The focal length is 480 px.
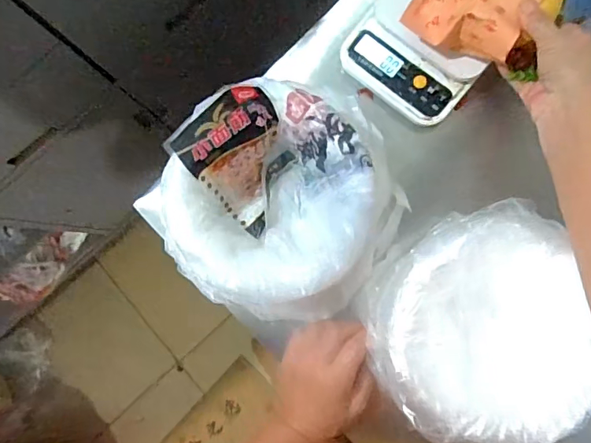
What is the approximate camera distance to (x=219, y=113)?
42.1cm

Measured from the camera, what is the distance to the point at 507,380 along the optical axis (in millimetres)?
409

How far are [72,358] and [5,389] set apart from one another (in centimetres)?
18.0

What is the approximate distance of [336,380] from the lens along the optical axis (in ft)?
1.55

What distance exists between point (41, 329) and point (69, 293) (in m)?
0.12

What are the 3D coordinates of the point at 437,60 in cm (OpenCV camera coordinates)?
(14.9, -17.1, 51.0)

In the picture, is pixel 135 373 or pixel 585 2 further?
pixel 135 373

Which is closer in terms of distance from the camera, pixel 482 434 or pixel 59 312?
pixel 482 434

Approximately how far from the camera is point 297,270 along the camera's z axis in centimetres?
41.1

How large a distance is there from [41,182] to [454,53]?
3.056ft

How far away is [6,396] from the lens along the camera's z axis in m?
1.29

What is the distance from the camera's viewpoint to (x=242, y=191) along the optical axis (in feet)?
1.57

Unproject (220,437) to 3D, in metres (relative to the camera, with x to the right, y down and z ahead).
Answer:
(-0.197, 0.562, 1.287)

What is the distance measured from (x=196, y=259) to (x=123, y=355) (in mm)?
1099

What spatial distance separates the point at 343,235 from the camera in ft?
1.34

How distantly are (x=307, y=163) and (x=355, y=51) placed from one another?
152mm

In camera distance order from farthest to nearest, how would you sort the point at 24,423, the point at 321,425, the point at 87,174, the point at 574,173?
the point at 24,423 → the point at 87,174 → the point at 321,425 → the point at 574,173

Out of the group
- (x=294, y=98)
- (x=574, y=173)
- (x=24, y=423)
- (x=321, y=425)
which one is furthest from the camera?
(x=24, y=423)

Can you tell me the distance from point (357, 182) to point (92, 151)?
3.115 feet

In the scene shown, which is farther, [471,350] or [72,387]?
[72,387]

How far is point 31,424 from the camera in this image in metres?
1.32

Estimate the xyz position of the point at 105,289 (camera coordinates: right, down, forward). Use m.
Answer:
(-0.538, 0.192, 1.351)

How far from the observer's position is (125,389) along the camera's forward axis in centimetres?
138.6
